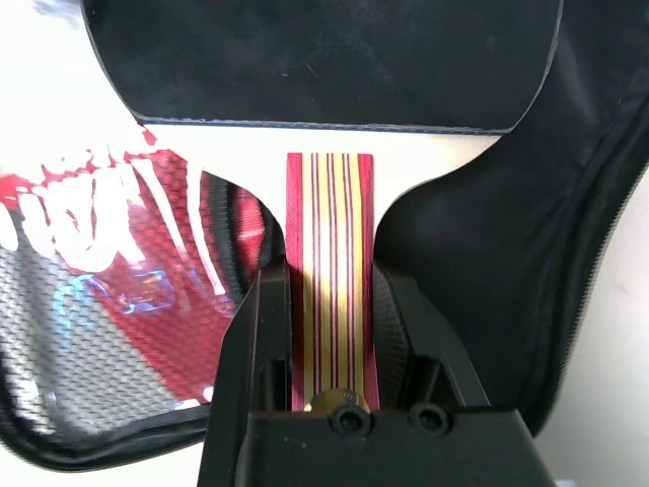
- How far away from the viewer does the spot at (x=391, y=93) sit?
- Maybe 5.1 inches.
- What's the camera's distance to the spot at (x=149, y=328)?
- The depth is 6.3 inches.
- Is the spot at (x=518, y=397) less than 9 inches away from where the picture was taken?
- Yes.
